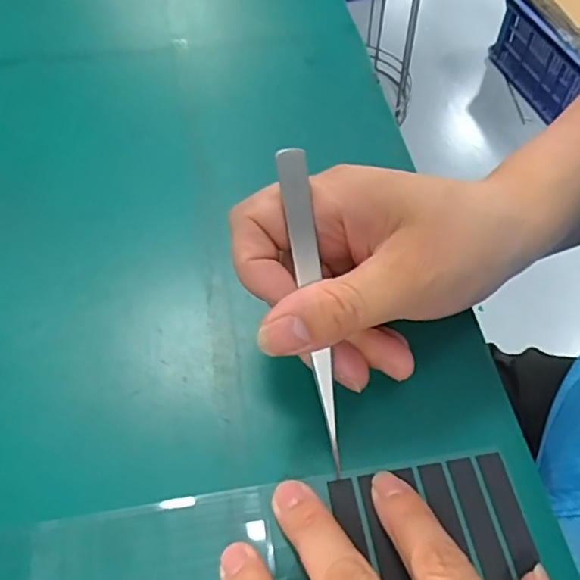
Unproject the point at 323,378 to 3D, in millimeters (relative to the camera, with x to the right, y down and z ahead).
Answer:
(13, 33, 211)

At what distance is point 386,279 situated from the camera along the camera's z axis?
0.634ft

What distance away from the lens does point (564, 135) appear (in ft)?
0.80

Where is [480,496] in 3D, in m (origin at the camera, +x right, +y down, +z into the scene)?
(0.074, 0.080, 0.218)

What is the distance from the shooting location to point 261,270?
201mm

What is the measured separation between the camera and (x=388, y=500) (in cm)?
20.5

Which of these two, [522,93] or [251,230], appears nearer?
[251,230]

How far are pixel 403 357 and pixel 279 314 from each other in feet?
0.18

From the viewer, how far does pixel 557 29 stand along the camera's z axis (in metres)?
1.28

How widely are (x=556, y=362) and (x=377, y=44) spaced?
3.963ft

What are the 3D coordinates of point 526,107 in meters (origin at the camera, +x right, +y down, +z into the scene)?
(0.614, -0.473, 1.455)

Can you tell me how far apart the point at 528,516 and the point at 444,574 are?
0.202ft

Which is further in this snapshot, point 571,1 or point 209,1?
point 571,1

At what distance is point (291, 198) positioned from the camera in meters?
0.20

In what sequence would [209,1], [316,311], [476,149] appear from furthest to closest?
[476,149], [209,1], [316,311]

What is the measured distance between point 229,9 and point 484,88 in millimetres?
1281

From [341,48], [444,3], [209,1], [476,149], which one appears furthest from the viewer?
[444,3]

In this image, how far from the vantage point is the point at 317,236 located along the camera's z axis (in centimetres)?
20.7

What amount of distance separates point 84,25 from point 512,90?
135.0cm

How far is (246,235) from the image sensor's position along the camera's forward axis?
0.661 ft

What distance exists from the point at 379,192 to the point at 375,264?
0.03m

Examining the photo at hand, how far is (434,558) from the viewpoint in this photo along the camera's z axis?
0.18 meters

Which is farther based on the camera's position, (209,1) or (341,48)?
(209,1)
